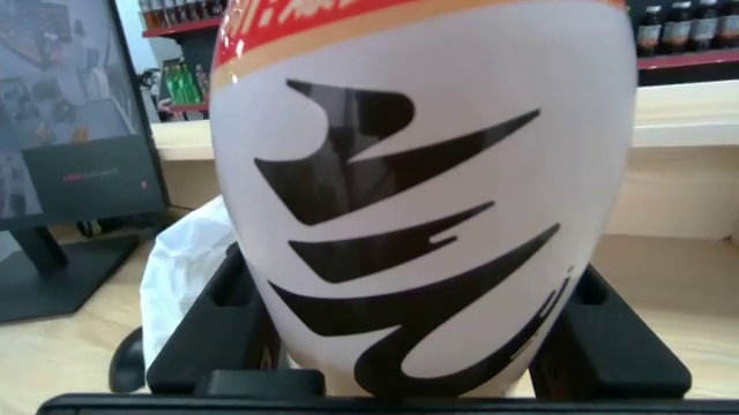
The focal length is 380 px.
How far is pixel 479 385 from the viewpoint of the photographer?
0.240ft

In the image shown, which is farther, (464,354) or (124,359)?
(124,359)

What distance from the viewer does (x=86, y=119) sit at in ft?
1.565

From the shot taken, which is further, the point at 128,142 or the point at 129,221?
the point at 129,221

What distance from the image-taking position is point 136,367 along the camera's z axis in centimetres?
37.7

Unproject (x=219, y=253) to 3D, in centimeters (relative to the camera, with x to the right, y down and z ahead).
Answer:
(-14.8, 4.6, 37.9)

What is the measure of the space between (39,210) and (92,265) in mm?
118

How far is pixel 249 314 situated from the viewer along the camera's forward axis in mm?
79

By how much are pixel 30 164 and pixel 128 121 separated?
0.468ft

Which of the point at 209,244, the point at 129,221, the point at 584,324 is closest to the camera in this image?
the point at 584,324

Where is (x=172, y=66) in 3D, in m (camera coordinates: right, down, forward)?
(-1.079, -0.786, 2.083)

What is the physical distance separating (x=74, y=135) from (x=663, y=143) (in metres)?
0.647

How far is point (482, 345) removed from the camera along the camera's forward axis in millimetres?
66

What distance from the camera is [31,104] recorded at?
1.543ft

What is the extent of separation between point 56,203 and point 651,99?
2.344 feet

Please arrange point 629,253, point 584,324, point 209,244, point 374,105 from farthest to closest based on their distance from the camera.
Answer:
point 629,253
point 209,244
point 584,324
point 374,105

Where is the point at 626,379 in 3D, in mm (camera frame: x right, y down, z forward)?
(43, 29, 62)

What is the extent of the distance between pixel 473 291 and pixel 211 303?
0.055 metres

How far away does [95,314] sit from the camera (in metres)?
0.495

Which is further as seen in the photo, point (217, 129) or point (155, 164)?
point (155, 164)

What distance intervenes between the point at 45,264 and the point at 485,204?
72.4 centimetres

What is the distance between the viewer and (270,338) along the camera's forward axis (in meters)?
0.085

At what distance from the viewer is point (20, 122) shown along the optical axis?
475mm
